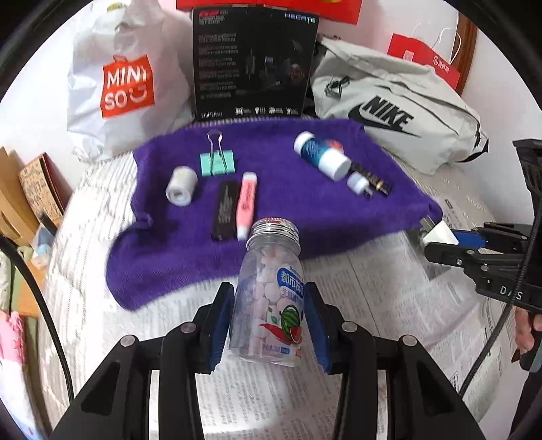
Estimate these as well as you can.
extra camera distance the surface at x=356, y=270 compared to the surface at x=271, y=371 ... 0.058 metres
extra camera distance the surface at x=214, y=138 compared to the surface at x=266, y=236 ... 0.151 metres
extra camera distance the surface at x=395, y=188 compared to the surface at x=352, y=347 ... 0.187 metres
